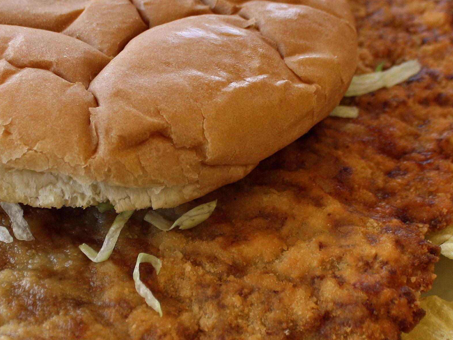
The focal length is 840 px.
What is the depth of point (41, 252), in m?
0.190
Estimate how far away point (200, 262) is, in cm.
18.7
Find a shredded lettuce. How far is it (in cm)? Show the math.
Position in the image: (382, 78)
Edges: (345, 91), (420, 66)
Span in pixels = sqrt((420 - 345)^2 + (91 - 66)^2) = 79 px
True span ≈ 2.2 cm
Distance from the camera = focal length * true span / span in pixels = 840 * 2.2 / 79 = 23.4 cm
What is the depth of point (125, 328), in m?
0.177
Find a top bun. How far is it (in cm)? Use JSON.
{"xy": [104, 62], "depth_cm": 18.5}
